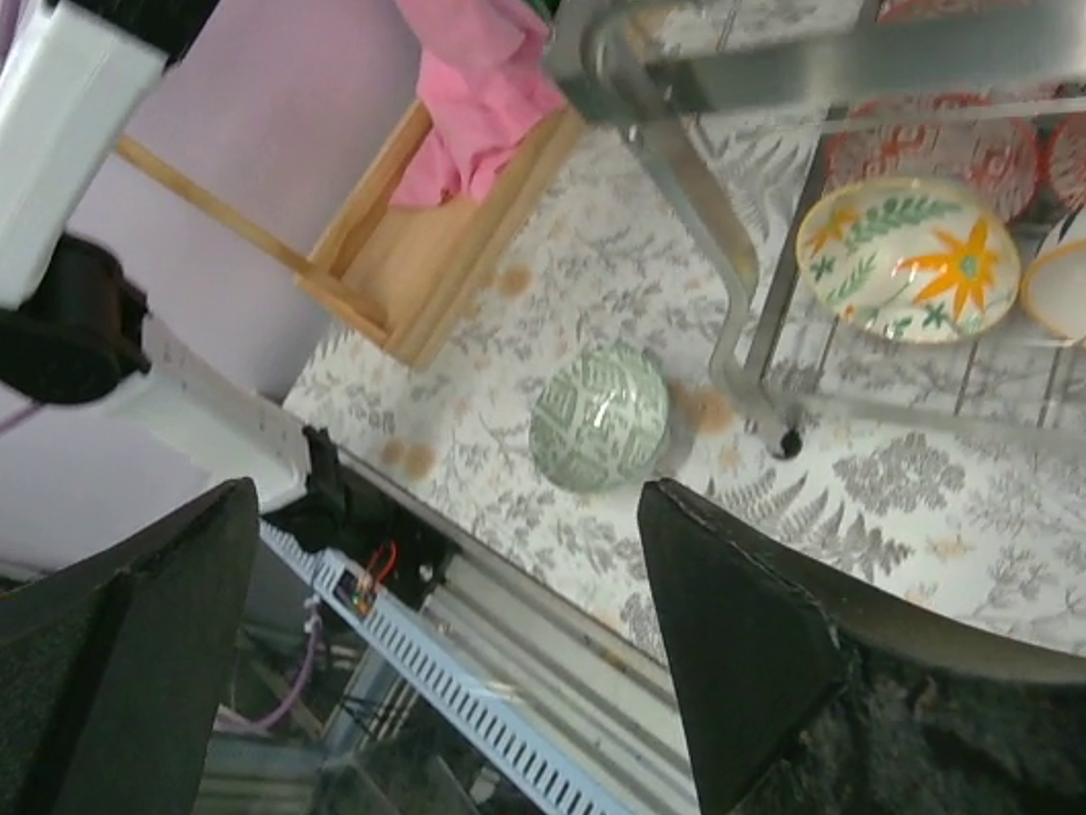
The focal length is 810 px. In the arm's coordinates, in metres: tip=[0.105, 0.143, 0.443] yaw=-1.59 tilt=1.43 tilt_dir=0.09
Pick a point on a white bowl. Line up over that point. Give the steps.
White bowl: pixel (1062, 281)
Going straight down, the gripper lands at: (933, 697)
Error right in the picture ≈ 0.127 m
Error up in the picture ≈ 0.181 m
Picture right, in the arm's axes = (cos(yaw), sin(yaw)) = (cos(-1.59), sin(-1.59)) = (-0.019, -1.000)
Picture up, in the arm's axes = (-sin(yaw), cos(yaw)) = (1.000, -0.019)
Move = error right * picture right + error up * picture up = 0.127 * (-0.019, -1.000) + 0.181 * (1.000, -0.019) = (0.179, -0.130) m
Goal = tip + move = (0.105, 0.143) + (0.179, -0.130) = (0.284, 0.013) m
Distance to move = sqrt(0.179^2 + (-0.130)^2) = 0.221 m
Already lined up (within 0.02 m)? 0.221 >= 0.02, so no
